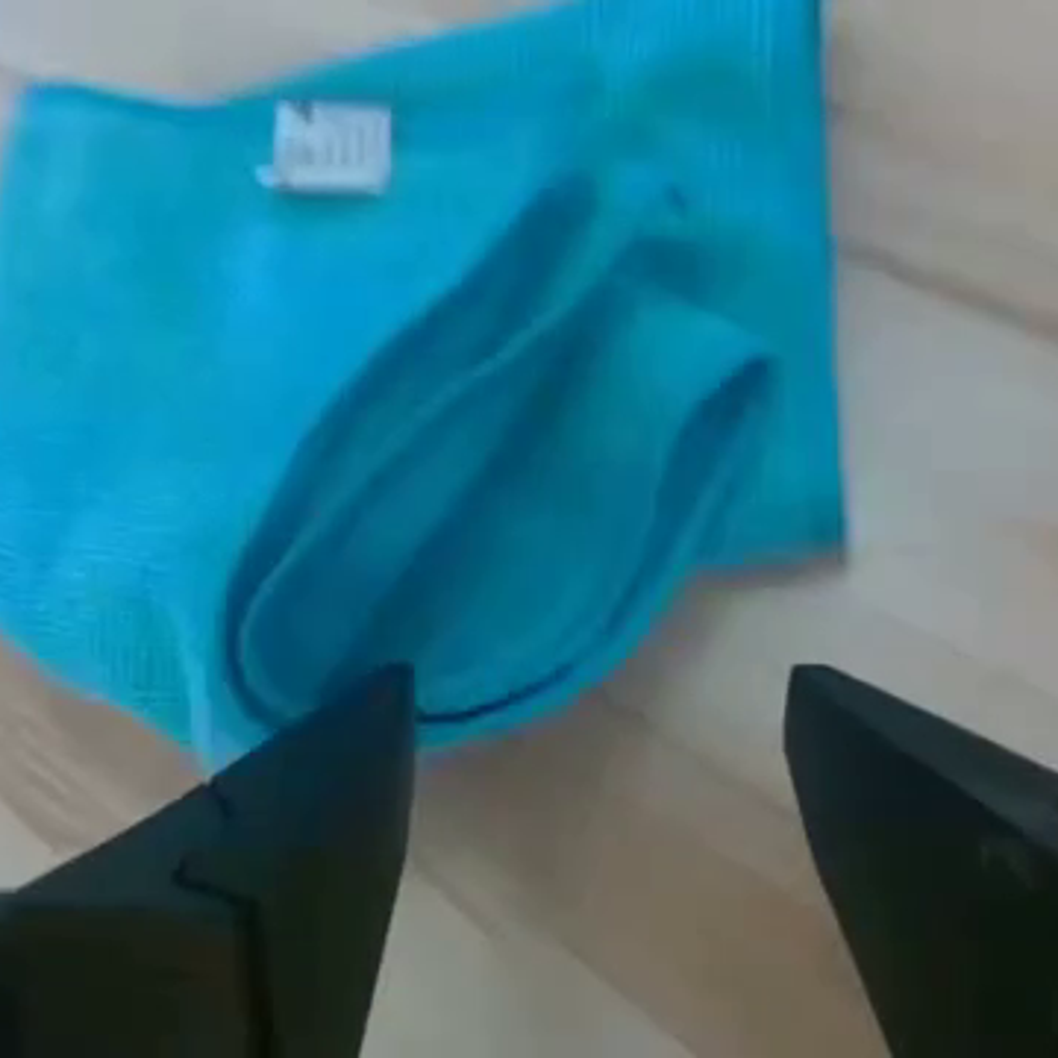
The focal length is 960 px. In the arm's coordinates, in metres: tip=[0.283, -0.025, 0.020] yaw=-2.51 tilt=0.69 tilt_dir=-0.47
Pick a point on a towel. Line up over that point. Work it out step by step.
Towel: at (374, 427)
Going straight down, the gripper lands at: (669, 715)
Gap right in the picture ≈ -0.035 m
Gap up in the picture ≈ 0.039 m
Picture right, in the arm's axes = (cos(yaw), sin(yaw)) = (cos(-2.51), sin(-2.51)) = (-0.807, -0.590)
Picture up, in the arm's axes = (-sin(yaw), cos(yaw)) = (0.590, -0.807)
Move = gap right × picture right + gap up × picture up = -0.035 × (-0.807, -0.590) + 0.039 × (0.590, -0.807) = (0.051, -0.011) m
Goal = tip + move = (0.283, -0.025) + (0.051, -0.011) = (0.334, -0.036) m
Distance to move = √(0.051² + (-0.011)²) = 0.052 m
Already lined up (within 0.02 m)? 0.052 ≥ 0.02, so no
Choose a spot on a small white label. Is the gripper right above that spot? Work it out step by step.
Small white label: at (327, 133)
Going straight down, the gripper lands at: (669, 715)
Gap right in the picture ≈ -0.049 m
Gap up in the picture ≈ 0.095 m
Picture right, in the arm's axes = (cos(yaw), sin(yaw)) = (cos(-2.51), sin(-2.51)) = (-0.807, -0.590)
Picture up, in the arm's axes = (-sin(yaw), cos(yaw)) = (0.590, -0.807)
Move = gap right × picture right + gap up × picture up = -0.049 × (-0.807, -0.590) + 0.095 × (0.590, -0.807) = (0.096, -0.048) m
Goal = tip + move = (0.283, -0.025) + (0.096, -0.048) = (0.379, -0.073) m
Distance to move = √(0.096² + (-0.048)²) = 0.107 m
Lined up (within 0.02 m)? 0.107 ≥ 0.02, so no
